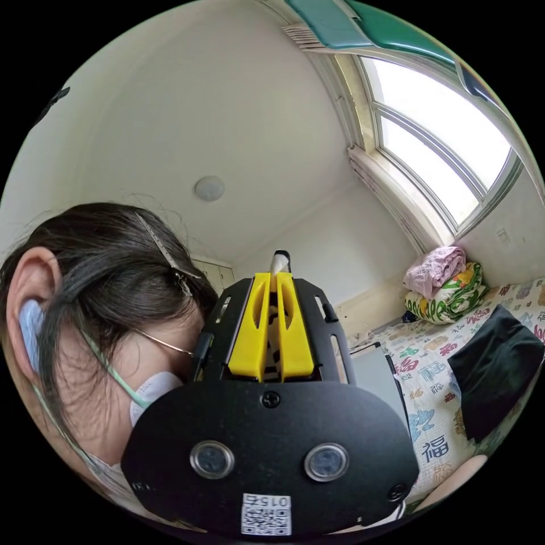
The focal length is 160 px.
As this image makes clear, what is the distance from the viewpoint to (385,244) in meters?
3.11

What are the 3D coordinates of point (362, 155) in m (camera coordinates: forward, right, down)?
(2.387, 1.826, -2.500)

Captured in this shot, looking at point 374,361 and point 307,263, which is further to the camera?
point 307,263

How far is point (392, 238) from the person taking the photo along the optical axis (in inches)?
118.88

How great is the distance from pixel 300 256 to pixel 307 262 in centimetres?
28.0

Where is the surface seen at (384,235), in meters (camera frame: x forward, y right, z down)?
(3.131, 2.610, -0.997)

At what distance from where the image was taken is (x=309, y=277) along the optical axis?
12.653ft

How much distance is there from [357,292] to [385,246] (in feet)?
4.21

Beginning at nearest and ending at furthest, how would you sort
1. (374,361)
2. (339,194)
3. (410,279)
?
(374,361) → (410,279) → (339,194)

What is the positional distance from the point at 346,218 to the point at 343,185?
36.14 inches

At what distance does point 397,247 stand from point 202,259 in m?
5.15

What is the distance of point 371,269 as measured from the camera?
3282 millimetres

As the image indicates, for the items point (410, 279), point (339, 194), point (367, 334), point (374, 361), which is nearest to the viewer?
point (374, 361)

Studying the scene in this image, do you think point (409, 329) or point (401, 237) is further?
point (401, 237)

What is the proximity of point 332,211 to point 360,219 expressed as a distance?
78.2 cm

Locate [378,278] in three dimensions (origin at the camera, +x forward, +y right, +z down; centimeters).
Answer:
(316.1, 240.1, 0.9)

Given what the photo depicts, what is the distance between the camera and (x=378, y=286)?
3196mm

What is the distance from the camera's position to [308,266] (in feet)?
13.76

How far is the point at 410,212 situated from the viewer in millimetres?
2044

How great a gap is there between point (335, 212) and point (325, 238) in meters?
0.80

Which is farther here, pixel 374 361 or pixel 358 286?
pixel 358 286

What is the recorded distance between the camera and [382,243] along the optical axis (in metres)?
3.16

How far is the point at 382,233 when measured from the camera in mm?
3166
